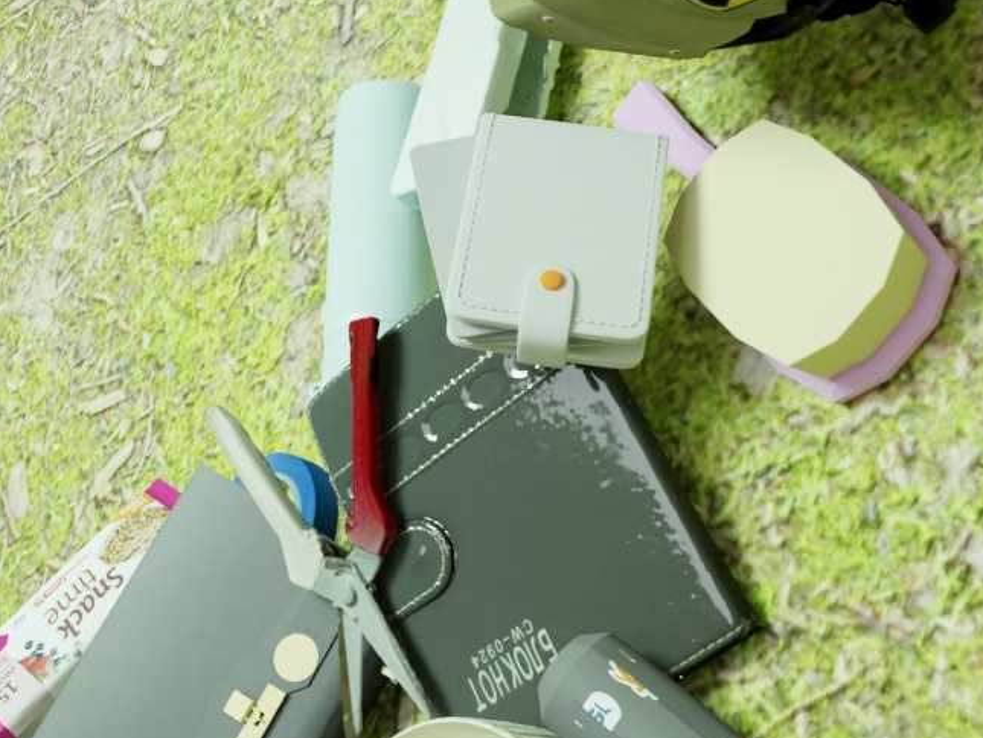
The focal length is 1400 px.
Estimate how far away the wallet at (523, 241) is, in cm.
61.5
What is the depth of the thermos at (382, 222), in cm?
78.0
